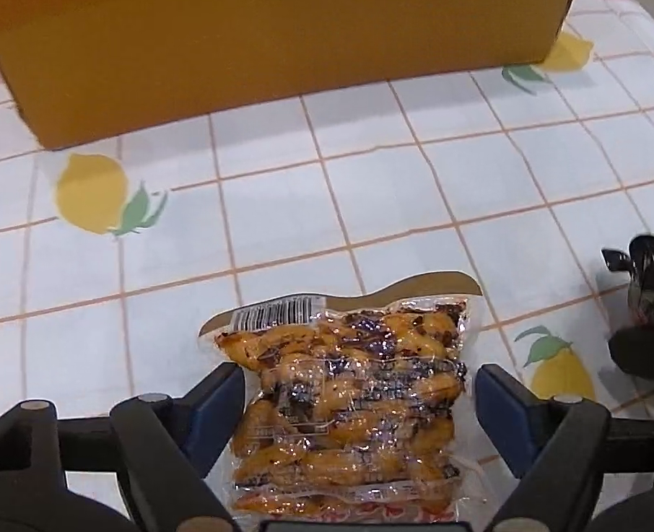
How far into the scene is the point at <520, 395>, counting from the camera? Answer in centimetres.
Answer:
11.6 centimetres from the camera.
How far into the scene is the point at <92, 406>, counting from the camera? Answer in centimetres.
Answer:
18.7 centimetres from the camera.
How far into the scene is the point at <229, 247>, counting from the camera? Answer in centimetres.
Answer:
22.3 centimetres from the camera.
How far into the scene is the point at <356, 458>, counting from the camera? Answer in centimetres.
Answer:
13.4 centimetres from the camera.
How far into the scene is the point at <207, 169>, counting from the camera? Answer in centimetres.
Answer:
24.4 centimetres from the camera.
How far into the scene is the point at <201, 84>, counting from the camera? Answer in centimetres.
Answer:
24.4 centimetres from the camera.
